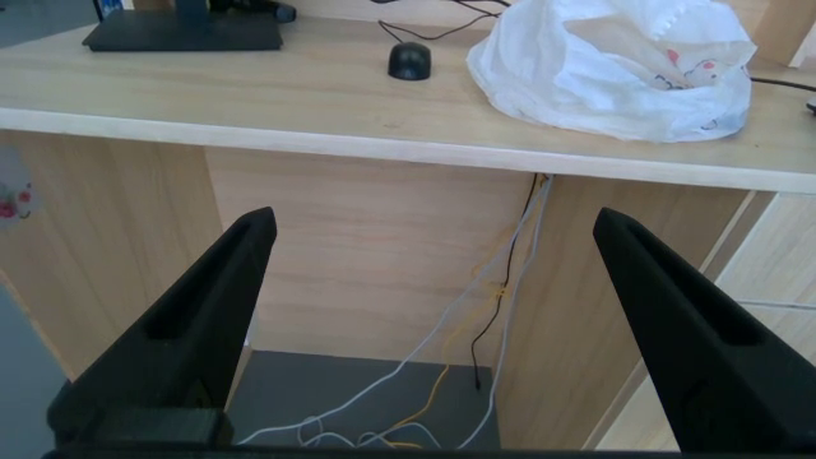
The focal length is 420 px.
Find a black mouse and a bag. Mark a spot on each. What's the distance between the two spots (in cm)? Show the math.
Black mouse: pixel (409, 63), depth ≈ 50.2 cm
Bag: pixel (621, 69), depth ≈ 33.1 cm
Gap across the image ≈ 18.6 cm
Depth gap = 50.2 − 33.1 = 17.1 cm
Straight-line distance = √(gap across the image² + depth gap²) = √(18.6² + 17.1²) = 25.3 cm
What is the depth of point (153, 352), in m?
0.076
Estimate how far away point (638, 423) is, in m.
0.634
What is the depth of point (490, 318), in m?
1.213
